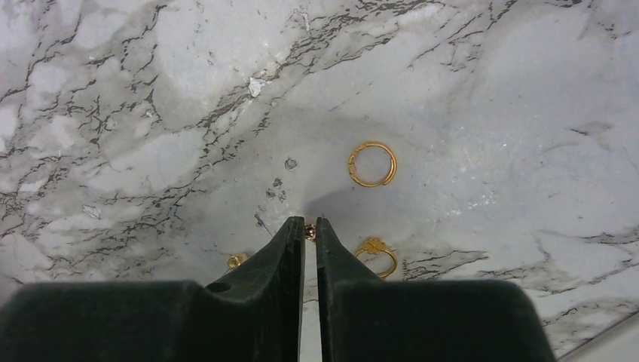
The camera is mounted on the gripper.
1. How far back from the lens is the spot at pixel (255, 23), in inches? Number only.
5.3
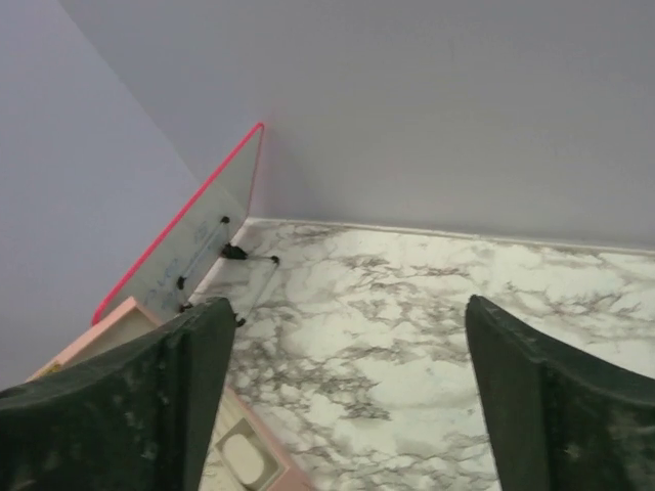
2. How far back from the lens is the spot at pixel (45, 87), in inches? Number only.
30.5
